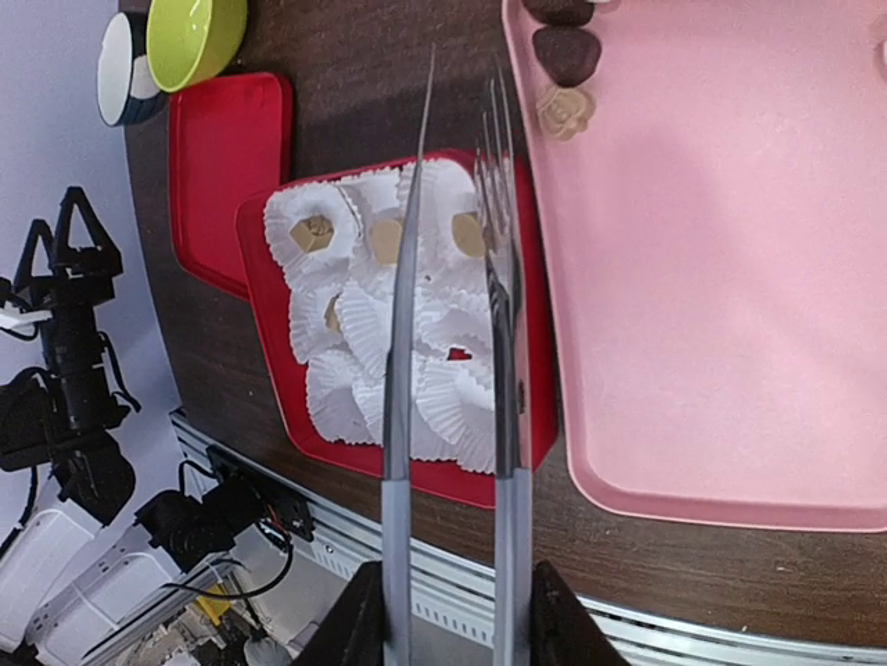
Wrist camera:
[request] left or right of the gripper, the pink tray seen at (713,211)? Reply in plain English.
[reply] To grasp the pink tray seen at (713,211), the jaws have to slide right.
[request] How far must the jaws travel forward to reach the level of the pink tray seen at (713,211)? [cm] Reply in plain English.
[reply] The approach-axis offset between the TCP and the pink tray seen at (713,211) is 13.0 cm.
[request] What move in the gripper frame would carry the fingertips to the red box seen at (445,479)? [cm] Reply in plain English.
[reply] The hand-frame displacement from the fingertips to the red box seen at (445,479) is 0.5 cm left, 10.5 cm down and 15.2 cm forward.
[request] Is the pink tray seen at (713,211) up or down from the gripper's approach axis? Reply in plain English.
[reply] In gripper coordinates, pointing straight at the pink tray seen at (713,211) requires the gripper to move up.
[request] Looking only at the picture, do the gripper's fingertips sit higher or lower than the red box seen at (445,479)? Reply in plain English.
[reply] In the picture, the gripper's fingertips appear lower than the red box seen at (445,479).
